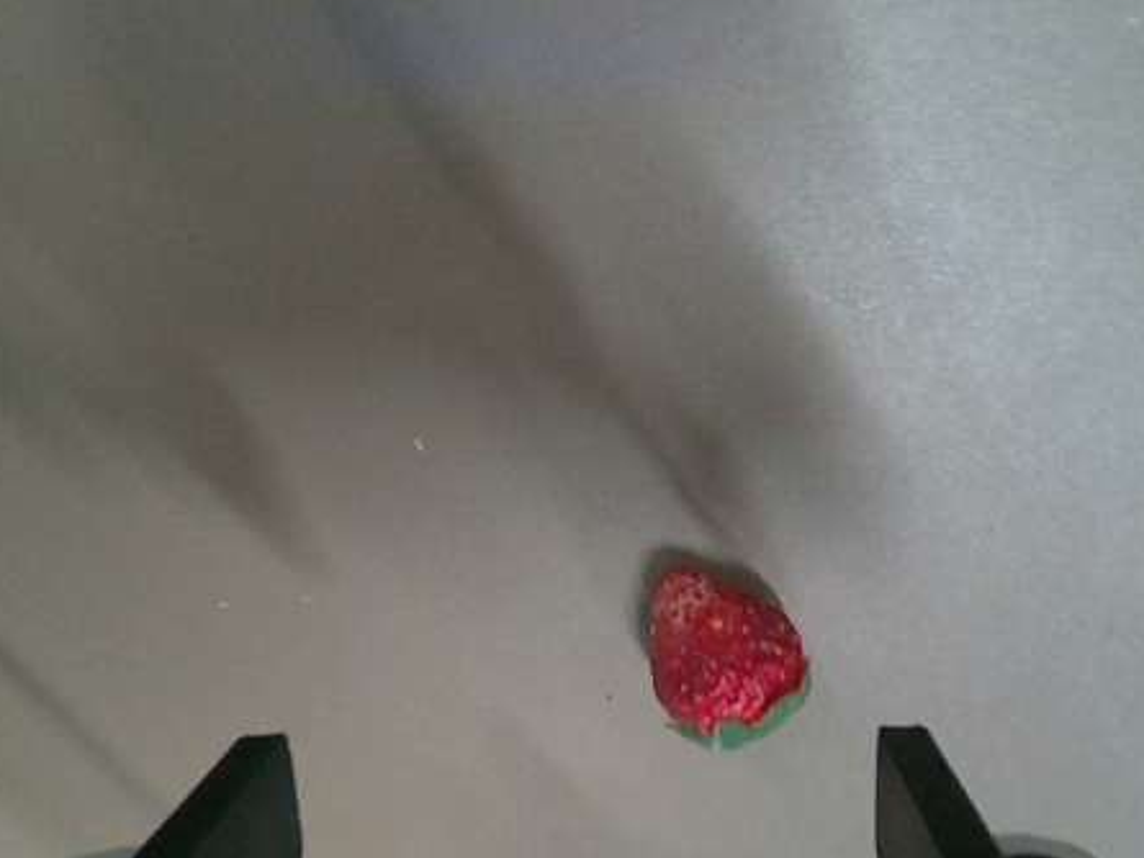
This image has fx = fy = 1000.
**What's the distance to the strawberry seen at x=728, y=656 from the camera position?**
The strawberry seen at x=728, y=656 sits 19.6 centimetres from the camera.

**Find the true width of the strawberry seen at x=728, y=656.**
In reality, the strawberry seen at x=728, y=656 is 3.3 centimetres wide.

